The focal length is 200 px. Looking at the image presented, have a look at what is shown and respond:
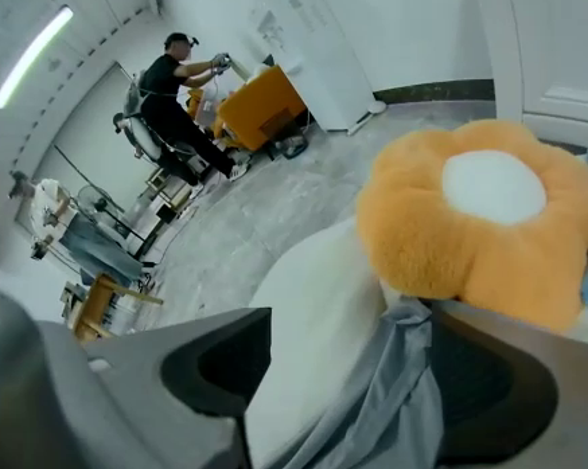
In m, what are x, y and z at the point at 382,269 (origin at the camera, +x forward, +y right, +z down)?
(0.170, 0.078, 0.033)

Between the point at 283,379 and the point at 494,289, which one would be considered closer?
the point at 494,289

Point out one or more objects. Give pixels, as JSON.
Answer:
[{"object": "loose cloth", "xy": [361, 418]}, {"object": "person", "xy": [158, 83]}]

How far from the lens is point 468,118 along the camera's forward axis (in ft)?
1.579

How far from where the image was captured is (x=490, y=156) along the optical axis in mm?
150

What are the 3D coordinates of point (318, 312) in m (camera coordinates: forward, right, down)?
(0.234, 0.026, 0.092)

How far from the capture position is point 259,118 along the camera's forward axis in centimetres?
125.5

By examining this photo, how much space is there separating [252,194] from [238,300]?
0.763 m

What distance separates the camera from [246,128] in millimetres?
1272

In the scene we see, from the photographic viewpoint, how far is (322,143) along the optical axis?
1133 mm

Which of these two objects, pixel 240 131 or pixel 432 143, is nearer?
pixel 432 143

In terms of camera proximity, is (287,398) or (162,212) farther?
(162,212)

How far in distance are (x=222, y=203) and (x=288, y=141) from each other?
750 millimetres

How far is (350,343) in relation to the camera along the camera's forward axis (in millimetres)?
200

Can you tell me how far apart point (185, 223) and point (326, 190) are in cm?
194.6

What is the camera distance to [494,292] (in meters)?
0.100

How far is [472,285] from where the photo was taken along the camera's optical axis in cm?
11.2

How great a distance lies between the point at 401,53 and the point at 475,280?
997 mm
